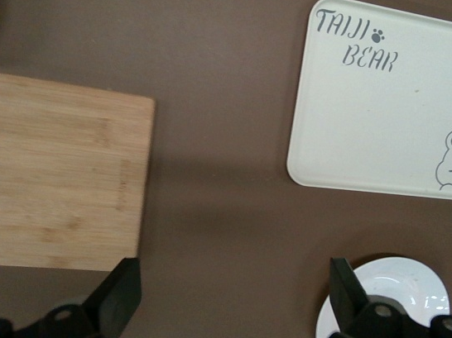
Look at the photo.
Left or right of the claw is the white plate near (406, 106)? Right.
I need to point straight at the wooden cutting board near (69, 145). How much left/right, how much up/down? 22 cm to the left and 4 cm up.
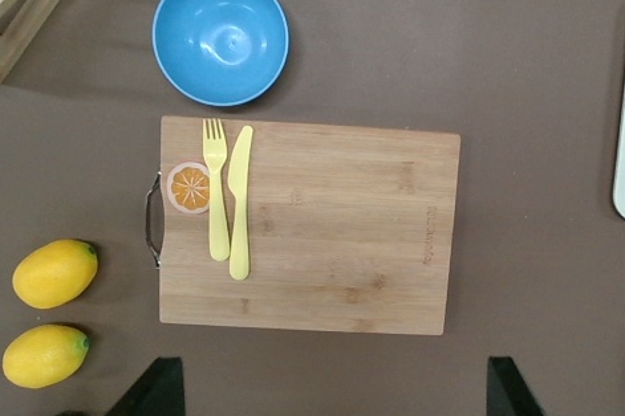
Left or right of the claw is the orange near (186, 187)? Left.
